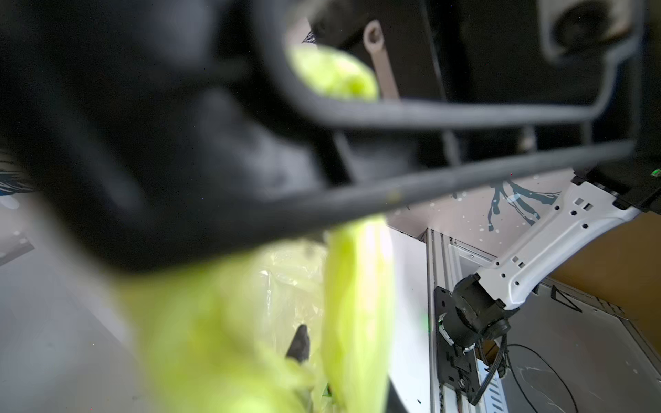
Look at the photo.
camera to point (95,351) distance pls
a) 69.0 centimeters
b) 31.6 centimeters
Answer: b
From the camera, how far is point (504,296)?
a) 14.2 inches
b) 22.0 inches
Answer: a
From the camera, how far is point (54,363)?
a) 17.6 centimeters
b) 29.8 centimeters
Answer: b
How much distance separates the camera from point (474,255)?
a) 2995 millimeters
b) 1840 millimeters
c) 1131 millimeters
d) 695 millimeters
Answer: d
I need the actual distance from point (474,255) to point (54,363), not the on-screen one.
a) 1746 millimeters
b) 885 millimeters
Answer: b
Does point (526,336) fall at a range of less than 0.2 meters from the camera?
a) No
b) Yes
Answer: a
